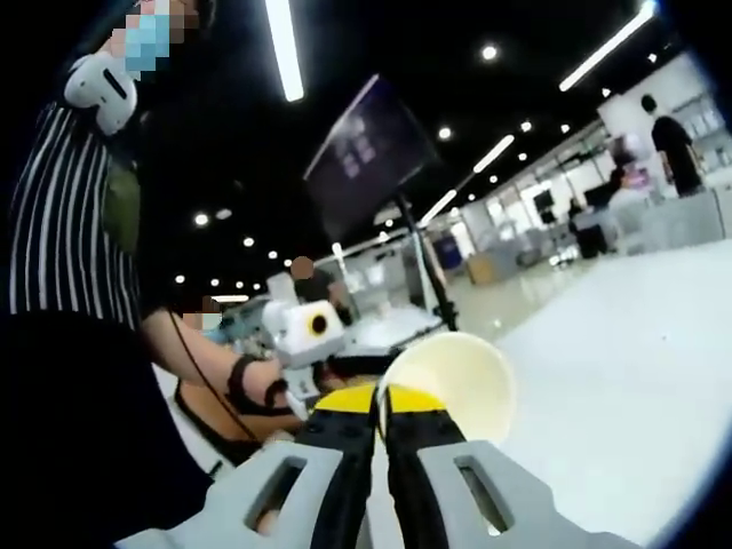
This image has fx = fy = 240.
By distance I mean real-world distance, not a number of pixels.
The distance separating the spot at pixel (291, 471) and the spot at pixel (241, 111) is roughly 2.4 m.
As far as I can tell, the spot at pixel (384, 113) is 0.6 m from the camera.
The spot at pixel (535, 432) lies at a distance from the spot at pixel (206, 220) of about 3.5 m.
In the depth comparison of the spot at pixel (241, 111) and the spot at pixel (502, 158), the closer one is the spot at pixel (241, 111).
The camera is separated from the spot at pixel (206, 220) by 2.5 m.
